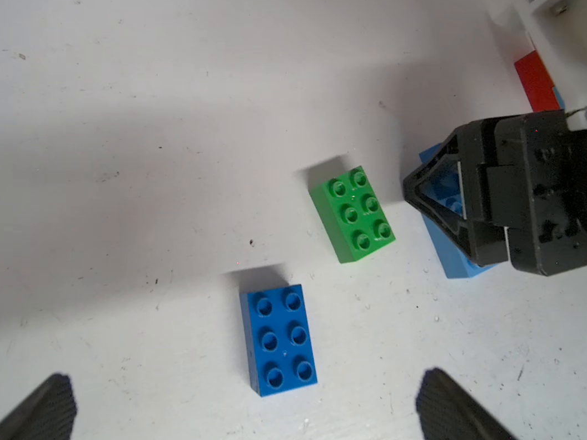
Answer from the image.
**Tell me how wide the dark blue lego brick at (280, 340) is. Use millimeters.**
32 mm

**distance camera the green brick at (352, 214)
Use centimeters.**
22.7 cm

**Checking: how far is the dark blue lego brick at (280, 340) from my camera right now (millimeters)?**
197 mm

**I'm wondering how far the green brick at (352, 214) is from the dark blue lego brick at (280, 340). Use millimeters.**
81 mm

